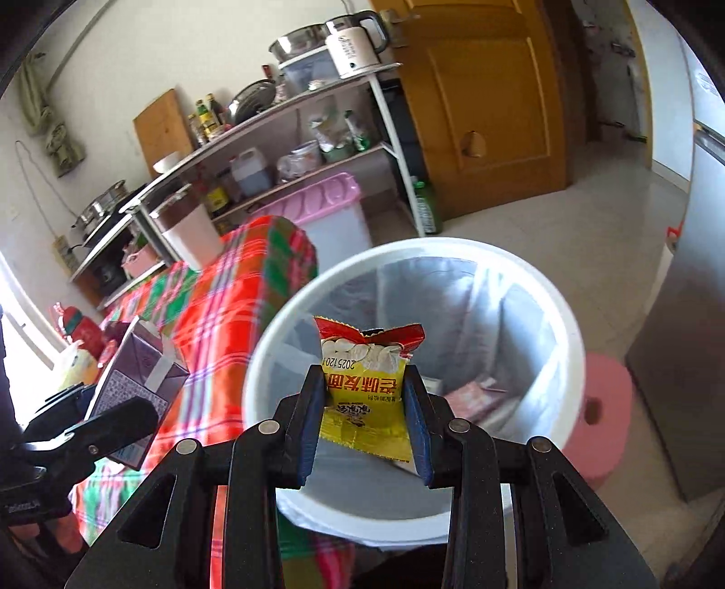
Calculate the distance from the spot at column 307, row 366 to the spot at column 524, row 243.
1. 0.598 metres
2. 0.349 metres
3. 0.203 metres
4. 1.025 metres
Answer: 4. 1.025 metres
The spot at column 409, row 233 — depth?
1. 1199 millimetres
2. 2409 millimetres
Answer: 1. 1199 millimetres
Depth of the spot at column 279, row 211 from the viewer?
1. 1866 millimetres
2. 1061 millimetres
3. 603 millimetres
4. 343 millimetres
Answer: 2. 1061 millimetres
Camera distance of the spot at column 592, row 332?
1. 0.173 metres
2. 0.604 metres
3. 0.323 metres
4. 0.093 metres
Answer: 2. 0.604 metres
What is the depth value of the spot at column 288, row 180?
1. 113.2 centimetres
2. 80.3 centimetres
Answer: 1. 113.2 centimetres
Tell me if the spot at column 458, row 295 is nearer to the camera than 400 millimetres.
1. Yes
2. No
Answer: 1. Yes
